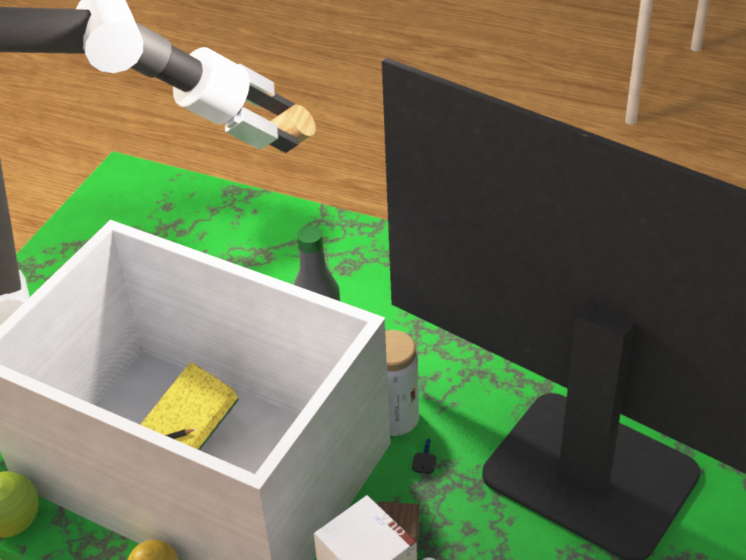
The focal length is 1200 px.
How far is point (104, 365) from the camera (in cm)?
153.2
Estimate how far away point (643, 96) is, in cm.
301.9
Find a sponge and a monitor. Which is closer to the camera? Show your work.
Sponge: pixel (192, 407), depth ≈ 143.9 cm
Monitor: pixel (574, 298), depth ≈ 126.2 cm
Comparison: 126.2 < 143.9
Closer to the camera: monitor
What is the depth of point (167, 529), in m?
1.326
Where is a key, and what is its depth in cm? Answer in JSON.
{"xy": [424, 460], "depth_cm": 145.4}
